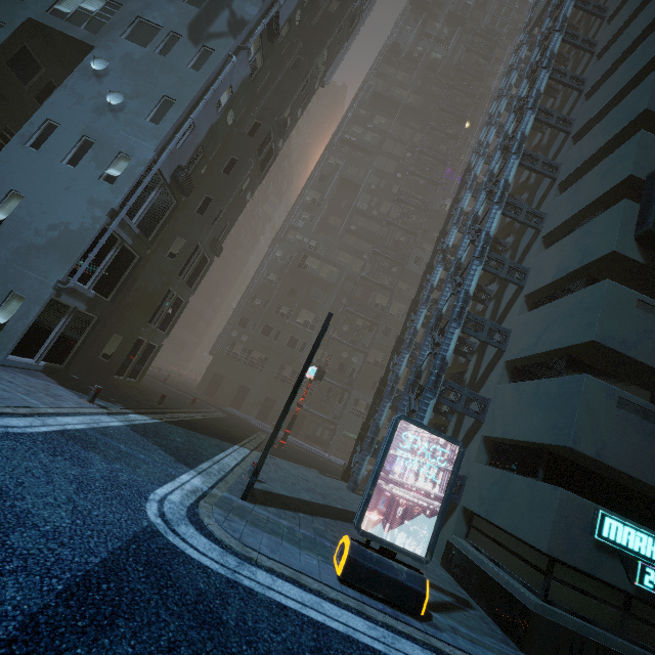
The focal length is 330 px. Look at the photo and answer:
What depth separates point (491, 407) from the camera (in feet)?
39.9

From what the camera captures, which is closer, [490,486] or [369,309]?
[490,486]

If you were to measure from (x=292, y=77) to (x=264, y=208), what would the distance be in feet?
165

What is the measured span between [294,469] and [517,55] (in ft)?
116

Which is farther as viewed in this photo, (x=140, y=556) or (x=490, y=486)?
(x=490, y=486)

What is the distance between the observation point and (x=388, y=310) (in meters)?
38.1

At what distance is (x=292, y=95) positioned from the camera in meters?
21.2

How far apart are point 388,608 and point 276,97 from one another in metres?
24.9

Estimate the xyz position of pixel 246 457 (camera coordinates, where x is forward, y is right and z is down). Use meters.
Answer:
(13.62, -3.38, 5.43)

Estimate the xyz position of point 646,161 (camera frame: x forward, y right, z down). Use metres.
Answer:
(10.66, 10.37, -5.41)

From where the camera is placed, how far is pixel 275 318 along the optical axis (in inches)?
1437

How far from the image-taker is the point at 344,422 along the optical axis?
3444 cm

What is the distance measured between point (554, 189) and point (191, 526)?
61.6ft

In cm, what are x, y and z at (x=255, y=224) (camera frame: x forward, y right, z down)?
(6681, -1472, -2098)

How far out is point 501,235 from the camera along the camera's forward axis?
65.8 feet

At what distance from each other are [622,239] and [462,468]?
9103 millimetres

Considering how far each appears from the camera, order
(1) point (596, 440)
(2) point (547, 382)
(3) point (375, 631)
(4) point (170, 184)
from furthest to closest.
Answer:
(4) point (170, 184) → (2) point (547, 382) → (1) point (596, 440) → (3) point (375, 631)

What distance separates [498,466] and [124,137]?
17.8 meters

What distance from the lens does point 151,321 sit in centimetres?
1669

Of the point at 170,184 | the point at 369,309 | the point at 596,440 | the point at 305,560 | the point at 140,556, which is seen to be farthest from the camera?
the point at 369,309

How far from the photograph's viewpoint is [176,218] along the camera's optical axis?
17859 millimetres

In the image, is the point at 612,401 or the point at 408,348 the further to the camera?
the point at 408,348

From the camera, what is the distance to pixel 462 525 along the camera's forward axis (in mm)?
11195
